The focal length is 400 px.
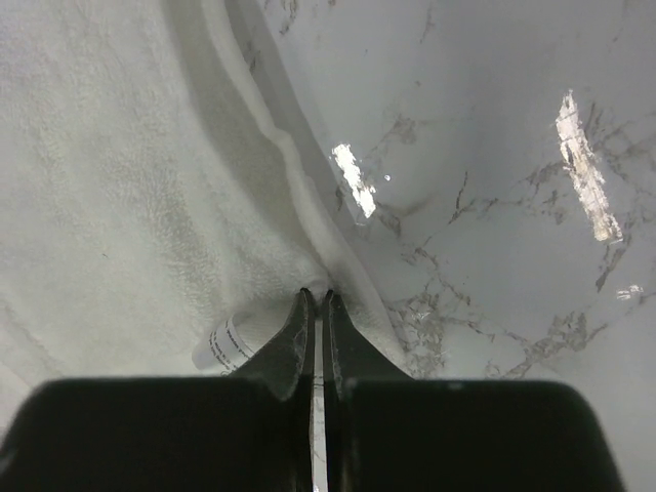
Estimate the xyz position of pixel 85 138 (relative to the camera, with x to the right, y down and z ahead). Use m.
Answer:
(-0.094, -0.042, 0.155)

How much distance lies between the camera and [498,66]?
0.344 ft

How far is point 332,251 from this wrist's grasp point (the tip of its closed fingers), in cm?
2.0

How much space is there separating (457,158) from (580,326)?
66 mm

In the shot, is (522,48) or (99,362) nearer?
(522,48)

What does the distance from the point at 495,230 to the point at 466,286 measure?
0.022 meters

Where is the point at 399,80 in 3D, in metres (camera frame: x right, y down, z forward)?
(0.021, -0.048, 0.115)

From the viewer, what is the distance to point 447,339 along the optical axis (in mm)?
144

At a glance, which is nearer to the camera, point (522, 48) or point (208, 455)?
point (208, 455)

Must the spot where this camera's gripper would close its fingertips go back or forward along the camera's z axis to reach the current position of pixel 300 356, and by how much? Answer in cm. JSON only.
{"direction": "back", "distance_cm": 5.9}

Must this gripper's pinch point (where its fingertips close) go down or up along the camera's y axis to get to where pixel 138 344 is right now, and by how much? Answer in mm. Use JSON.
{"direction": "down", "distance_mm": 28}

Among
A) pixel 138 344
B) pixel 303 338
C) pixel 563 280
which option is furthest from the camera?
pixel 138 344

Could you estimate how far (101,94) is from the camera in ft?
0.478

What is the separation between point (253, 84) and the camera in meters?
0.131

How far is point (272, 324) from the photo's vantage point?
0.162m

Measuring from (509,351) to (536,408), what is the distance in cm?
11.6

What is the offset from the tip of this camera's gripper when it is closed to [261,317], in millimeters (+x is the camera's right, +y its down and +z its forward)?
(-24, 8, 14)

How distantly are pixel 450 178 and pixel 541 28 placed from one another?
1.71 inches

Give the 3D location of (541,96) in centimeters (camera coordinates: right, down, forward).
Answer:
(5.7, -3.9, 10.4)

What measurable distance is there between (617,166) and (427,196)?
0.163ft

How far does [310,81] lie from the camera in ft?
0.408

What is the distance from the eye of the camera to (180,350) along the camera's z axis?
192mm

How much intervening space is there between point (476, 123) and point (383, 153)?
2.8 centimetres

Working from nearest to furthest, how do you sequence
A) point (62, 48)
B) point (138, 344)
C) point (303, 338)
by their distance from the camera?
point (303, 338)
point (62, 48)
point (138, 344)

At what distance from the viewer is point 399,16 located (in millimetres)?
108

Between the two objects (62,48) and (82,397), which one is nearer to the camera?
(82,397)

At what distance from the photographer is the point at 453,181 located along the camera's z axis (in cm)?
12.1
